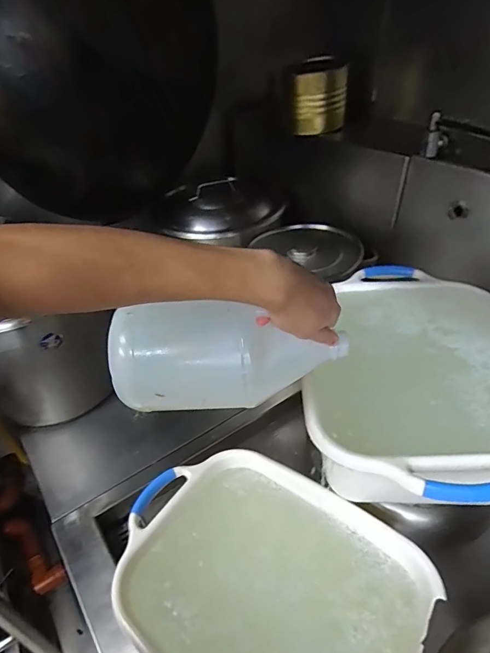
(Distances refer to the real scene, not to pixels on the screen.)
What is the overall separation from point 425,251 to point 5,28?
91.4 cm

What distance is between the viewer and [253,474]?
705 millimetres

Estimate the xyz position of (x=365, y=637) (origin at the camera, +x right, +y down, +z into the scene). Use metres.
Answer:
(0.157, 0.408, 0.516)

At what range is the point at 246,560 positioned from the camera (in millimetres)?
606

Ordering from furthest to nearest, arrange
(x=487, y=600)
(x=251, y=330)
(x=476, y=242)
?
(x=476, y=242)
(x=487, y=600)
(x=251, y=330)

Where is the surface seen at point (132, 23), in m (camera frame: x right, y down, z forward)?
(-0.209, -0.550, 0.787)

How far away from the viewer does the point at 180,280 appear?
358mm

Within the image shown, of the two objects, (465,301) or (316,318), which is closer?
(316,318)

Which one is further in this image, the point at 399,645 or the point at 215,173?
the point at 215,173

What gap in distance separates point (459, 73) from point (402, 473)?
1.093 metres

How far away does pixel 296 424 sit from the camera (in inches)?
38.00

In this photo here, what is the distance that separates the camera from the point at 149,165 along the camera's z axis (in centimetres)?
113.9

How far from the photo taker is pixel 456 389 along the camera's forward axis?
23.30 inches

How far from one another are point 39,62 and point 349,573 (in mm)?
999

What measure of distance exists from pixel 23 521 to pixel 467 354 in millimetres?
1402

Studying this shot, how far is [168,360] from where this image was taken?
0.491 m

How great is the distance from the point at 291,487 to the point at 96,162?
2.939ft

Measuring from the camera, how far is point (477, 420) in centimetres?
55.2

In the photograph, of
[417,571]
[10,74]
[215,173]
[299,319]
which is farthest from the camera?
[215,173]

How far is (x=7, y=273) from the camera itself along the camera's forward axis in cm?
29.1

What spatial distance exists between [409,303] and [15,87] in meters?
0.855

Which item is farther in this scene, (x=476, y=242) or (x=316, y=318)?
(x=476, y=242)

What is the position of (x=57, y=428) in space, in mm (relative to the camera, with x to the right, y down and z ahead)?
(-458, 251, 944)
